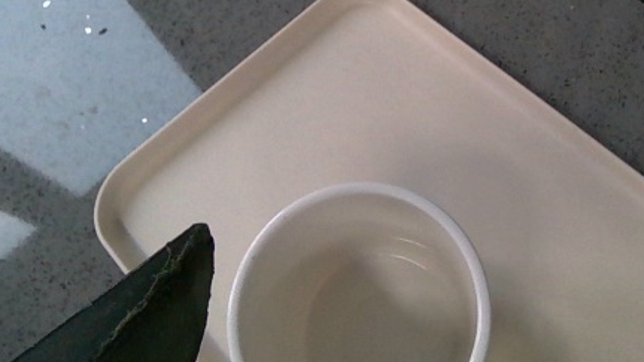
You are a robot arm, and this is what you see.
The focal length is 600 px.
You're looking through the wrist camera. How would you move to aim straight at the mug at (360, 313)? Roughly is fine. -> left by 3 cm, down by 16 cm
What distance along the pointing axis separates the jaws from the mug at (360, 313)? Roughly is fine. -> 13 cm
